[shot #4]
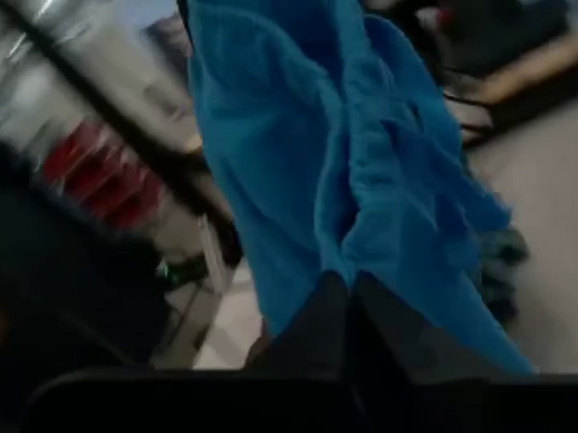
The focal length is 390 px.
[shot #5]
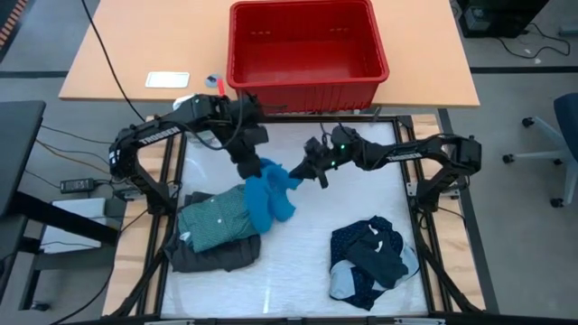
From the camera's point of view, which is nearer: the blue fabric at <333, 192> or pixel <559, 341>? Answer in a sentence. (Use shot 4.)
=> Checking the blue fabric at <333, 192> against pixel <559, 341>, the one with less depth is the blue fabric at <333, 192>.
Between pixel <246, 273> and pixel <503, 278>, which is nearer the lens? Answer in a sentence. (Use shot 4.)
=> Depth-wise, of pixel <503, 278> and pixel <246, 273>, the nearer is pixel <503, 278>.
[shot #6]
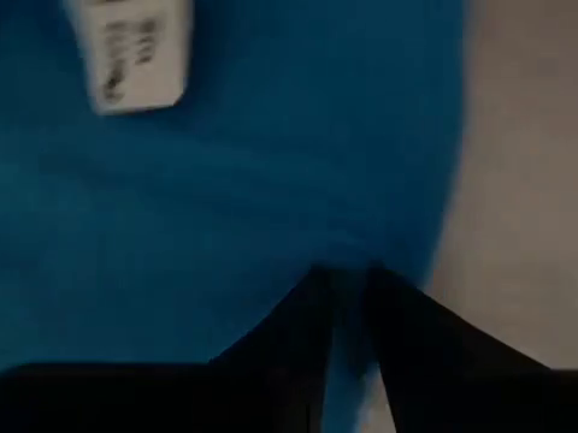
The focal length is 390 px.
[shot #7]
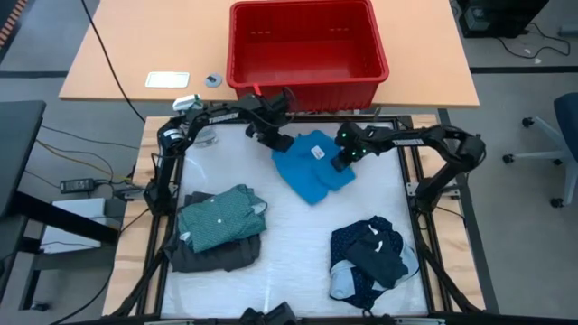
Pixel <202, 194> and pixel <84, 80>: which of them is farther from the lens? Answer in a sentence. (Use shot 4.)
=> Out of pixel <202, 194> and pixel <84, 80>, the one further from the camera is pixel <202, 194>.
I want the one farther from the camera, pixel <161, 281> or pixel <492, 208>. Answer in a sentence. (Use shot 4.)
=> When pixel <161, 281> and pixel <492, 208> are compared by camera distance, the farther is pixel <161, 281>.
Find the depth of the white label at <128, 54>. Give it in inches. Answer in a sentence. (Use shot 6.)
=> The white label at <128, 54> appears at a camera distance of 4.5 inches.
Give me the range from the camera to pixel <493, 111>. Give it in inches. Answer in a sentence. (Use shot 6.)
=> Looking through the camera, pixel <493, 111> is about 4.5 inches away.
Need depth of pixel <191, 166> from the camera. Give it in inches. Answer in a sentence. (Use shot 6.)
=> The distance from the camera to pixel <191, 166> comes out to 4.7 inches.
